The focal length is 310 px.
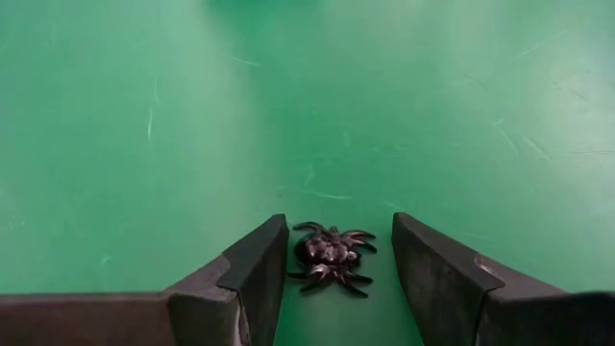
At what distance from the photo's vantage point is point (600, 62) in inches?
5.64

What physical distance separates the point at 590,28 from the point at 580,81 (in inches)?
1.72

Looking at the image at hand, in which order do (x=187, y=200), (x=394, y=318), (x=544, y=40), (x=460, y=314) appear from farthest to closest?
(x=544, y=40) > (x=187, y=200) > (x=394, y=318) > (x=460, y=314)

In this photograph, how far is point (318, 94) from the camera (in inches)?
5.84

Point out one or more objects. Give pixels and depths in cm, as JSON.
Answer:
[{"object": "black spider trinket", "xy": [330, 259], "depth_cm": 10.2}]

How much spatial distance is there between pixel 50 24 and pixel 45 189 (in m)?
0.148

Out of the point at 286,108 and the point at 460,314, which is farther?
the point at 286,108

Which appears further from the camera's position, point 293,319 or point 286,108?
point 286,108

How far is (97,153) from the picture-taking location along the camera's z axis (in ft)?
0.466

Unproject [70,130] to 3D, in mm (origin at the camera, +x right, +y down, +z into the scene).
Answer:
(-119, -23, 152)

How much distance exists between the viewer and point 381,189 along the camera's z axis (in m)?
0.117

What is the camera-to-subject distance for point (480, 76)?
145 millimetres

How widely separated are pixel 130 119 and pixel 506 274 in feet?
0.539

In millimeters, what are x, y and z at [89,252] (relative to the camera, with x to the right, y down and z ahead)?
(-82, 28, 114)

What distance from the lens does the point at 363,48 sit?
16.4cm

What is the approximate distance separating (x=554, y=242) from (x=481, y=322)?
0.204ft

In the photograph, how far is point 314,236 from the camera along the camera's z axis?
0.351 ft

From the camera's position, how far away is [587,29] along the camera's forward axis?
0.157 m
